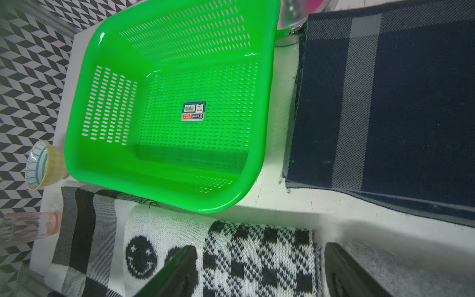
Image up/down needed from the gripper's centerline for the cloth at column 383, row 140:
Up.
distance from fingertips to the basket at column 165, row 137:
296 mm.
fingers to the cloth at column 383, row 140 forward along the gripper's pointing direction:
103 mm.
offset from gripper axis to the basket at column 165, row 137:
156 mm left, then 40 mm down.
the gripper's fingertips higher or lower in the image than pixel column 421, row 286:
Higher.
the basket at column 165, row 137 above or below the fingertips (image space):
Above.
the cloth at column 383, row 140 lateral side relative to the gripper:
Right.
